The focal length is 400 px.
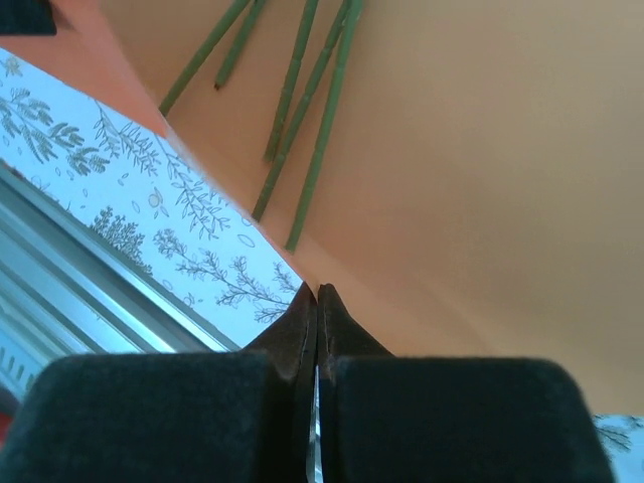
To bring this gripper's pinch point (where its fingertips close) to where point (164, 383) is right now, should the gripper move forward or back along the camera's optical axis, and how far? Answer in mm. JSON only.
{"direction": "back", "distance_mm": 116}

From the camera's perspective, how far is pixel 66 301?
274 millimetres

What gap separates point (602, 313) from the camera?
172 millimetres

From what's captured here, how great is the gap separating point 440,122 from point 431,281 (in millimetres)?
76

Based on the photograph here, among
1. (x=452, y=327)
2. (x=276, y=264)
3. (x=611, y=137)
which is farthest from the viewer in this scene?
(x=276, y=264)

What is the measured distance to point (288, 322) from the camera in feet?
0.33

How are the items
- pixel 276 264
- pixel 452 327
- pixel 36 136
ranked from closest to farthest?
pixel 452 327 < pixel 276 264 < pixel 36 136

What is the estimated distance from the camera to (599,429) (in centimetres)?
18.1

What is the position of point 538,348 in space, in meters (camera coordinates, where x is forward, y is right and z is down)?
(0.183, 0.100, 0.051)

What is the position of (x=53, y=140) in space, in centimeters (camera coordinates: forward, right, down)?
(25.0, -17.3, -6.4)

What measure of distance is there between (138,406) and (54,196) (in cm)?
28.2

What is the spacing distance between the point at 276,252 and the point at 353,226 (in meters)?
0.04

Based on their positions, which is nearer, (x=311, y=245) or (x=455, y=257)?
(x=455, y=257)

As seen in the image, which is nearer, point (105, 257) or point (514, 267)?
point (514, 267)

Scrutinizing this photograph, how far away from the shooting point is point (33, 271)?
10.99 inches

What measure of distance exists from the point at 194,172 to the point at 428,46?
13.7 cm

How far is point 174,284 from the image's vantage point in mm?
241

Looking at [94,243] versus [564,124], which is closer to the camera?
[564,124]

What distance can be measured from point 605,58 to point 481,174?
0.207ft

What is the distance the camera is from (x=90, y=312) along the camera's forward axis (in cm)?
26.9

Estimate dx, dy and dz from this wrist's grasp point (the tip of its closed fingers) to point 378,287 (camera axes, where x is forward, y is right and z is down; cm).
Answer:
(5.4, 3.0, 0.5)

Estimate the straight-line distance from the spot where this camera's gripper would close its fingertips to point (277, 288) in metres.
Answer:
0.07

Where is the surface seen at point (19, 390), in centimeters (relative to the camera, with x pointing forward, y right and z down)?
(30.7, -23.8, 11.8)

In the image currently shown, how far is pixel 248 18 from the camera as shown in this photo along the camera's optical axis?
19.7 cm

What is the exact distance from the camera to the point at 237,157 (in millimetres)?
214

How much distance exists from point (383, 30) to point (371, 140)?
0.162ft

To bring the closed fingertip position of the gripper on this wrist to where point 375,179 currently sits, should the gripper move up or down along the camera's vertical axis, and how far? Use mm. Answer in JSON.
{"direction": "up", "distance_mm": 49}
